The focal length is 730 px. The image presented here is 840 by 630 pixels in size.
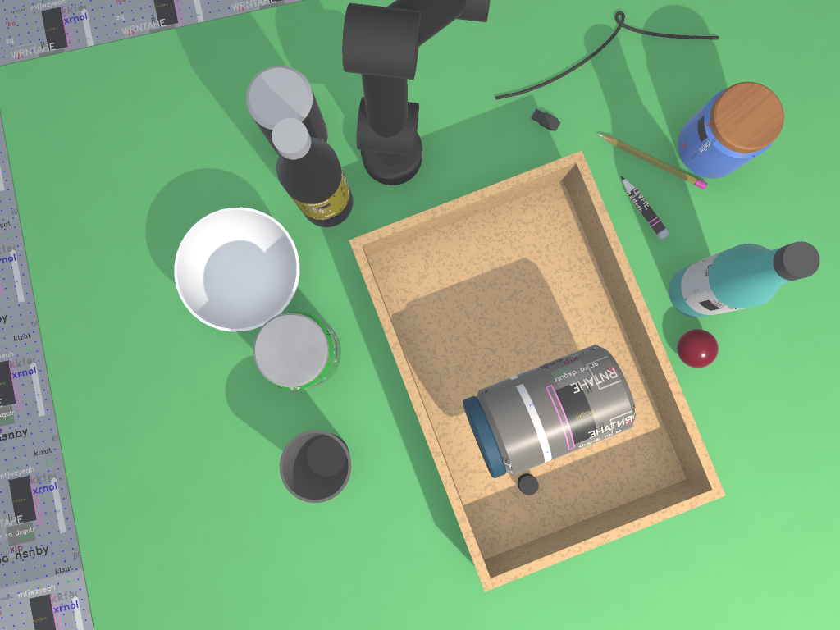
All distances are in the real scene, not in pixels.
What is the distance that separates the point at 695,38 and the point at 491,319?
404mm

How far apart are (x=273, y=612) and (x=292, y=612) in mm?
21

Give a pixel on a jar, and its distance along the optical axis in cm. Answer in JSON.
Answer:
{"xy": [731, 130], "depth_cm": 72.8}

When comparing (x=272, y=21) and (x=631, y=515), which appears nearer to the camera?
(x=631, y=515)

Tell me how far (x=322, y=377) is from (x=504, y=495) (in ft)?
0.80

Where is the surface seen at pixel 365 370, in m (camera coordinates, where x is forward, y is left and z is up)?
(0.814, 0.061, -0.062)

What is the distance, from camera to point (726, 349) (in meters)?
0.81

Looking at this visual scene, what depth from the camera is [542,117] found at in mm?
829

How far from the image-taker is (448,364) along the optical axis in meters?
0.81

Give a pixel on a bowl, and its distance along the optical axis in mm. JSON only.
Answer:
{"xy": [236, 269], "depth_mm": 819}

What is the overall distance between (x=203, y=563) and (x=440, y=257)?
0.43 m

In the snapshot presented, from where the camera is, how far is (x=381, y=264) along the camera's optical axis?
0.82 m

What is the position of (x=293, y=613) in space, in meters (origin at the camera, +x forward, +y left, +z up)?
(0.793, 0.139, -0.326)

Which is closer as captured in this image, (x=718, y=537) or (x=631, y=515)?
(x=631, y=515)

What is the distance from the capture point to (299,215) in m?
0.83

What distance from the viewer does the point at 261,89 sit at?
2.344 ft

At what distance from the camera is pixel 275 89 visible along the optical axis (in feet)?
2.34

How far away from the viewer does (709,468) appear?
73.0 cm

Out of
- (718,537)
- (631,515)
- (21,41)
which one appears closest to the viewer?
(631,515)
